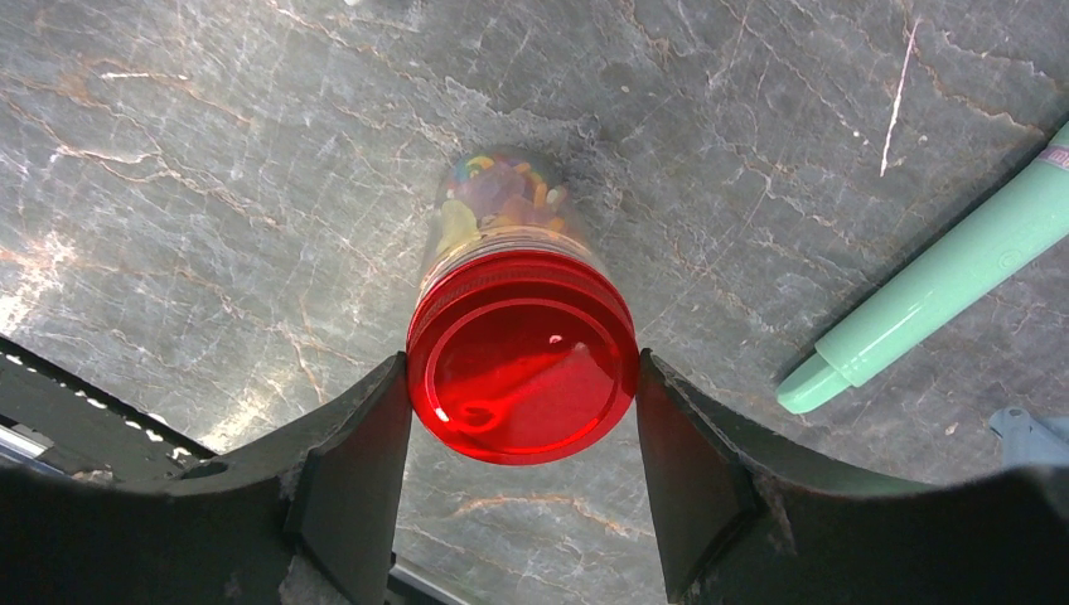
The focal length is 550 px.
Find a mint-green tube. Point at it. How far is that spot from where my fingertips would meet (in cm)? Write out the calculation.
Where the fingertips would meet: pixel (526, 365), depth ≈ 15.0 cm
Mint-green tube: pixel (1019, 223), depth ≈ 25.2 cm
Forward = object depth - fingertip depth = 25.2 - 15.0 = 10.2 cm
Right of the fingertips ≈ 22.8 cm
Down from the fingertips ≈ -5.4 cm
Distance = sqrt(forward^2 + right^2 + down^2) = sqrt(10.2^2 + 22.8^2 + (-5.4)^2) = 25.6 cm
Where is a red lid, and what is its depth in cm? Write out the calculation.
Location: (521, 330)
Edges: (409, 357), (637, 357)
Apparent size = 637 - 409 = 228 px
Physical size ≈ 5.9 cm
Distance = focal length * physical size / apparent size = 550 * 5.9 / 228 = 14.2 cm
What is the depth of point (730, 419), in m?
0.098
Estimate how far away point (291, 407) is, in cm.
30.4
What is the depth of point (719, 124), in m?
0.248
